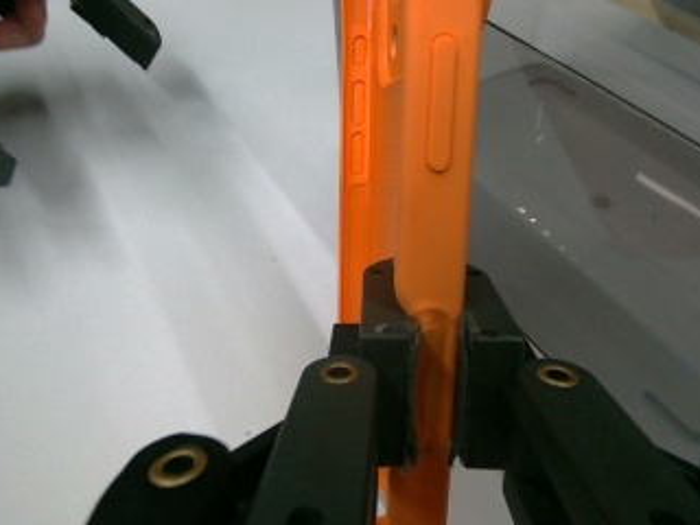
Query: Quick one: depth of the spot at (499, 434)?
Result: About 0.073 m.
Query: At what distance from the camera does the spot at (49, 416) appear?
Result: It's about 0.166 m away.
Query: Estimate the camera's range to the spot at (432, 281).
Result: I'd estimate 0.076 m.
